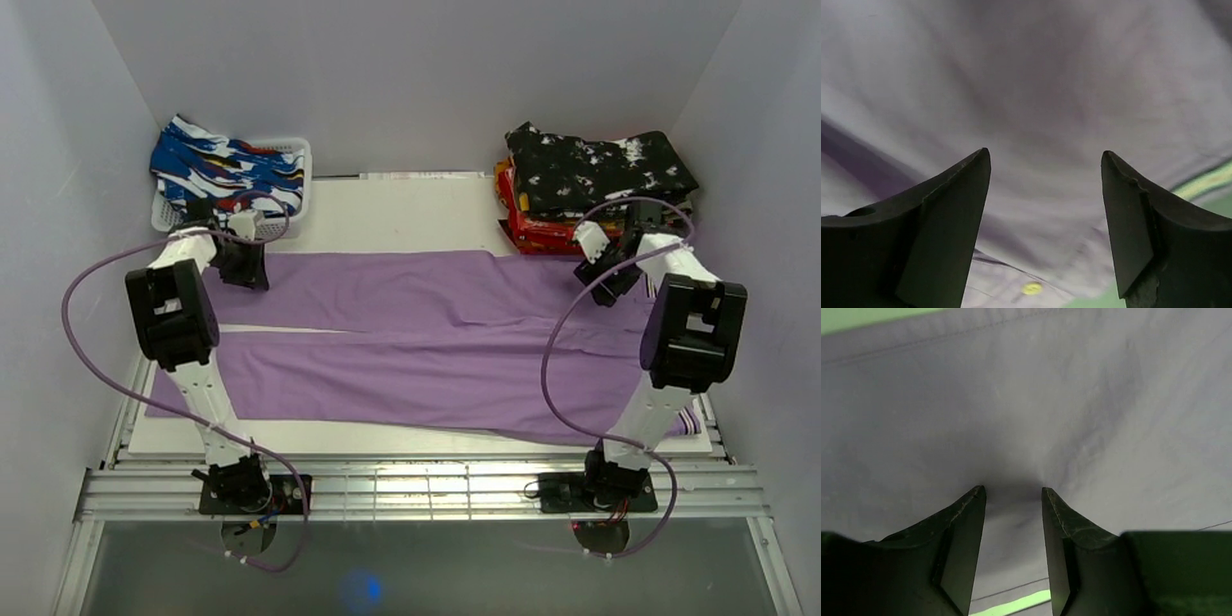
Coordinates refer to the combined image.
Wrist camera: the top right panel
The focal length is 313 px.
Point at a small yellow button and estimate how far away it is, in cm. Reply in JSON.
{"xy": [1031, 289], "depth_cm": 25.6}
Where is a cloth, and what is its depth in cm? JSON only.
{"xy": [1042, 47], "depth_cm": 15.5}
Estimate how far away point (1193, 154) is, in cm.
21.1
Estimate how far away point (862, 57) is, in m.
0.142
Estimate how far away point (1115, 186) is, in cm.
11.5
